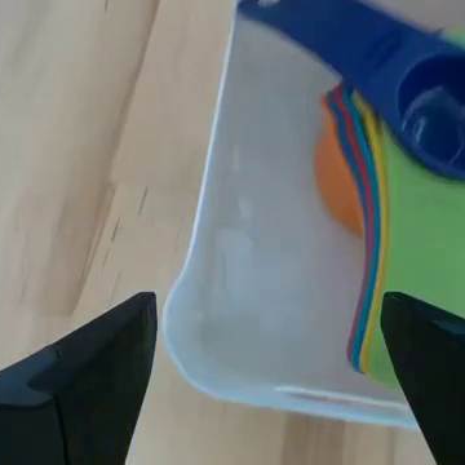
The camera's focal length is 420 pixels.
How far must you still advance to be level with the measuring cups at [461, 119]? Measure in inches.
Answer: 3 in
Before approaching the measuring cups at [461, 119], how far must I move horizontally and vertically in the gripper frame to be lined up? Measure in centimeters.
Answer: Right 8 cm and up 4 cm
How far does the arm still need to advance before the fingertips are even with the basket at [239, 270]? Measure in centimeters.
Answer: 10 cm
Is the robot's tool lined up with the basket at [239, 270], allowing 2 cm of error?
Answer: No
